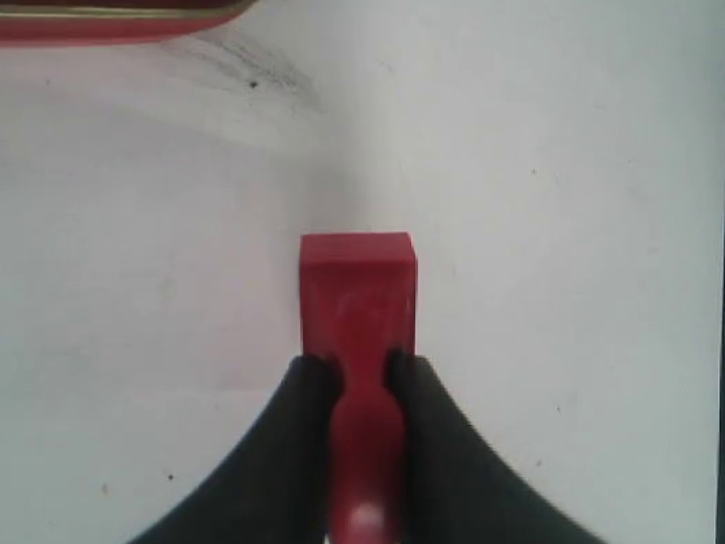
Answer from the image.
If you measured straight from the stamp located at (355,298) to pixel (616,455) with a ruler, what would you get (inches)? A rough figure will do. 6 inches
What distance separates the stamp located at (355,298) from the camera (inches)? A rough figure will do. 4 inches
does the camera sit more than 7 inches from pixel (616,455)
Write 1 for yes and 0 for no. 1
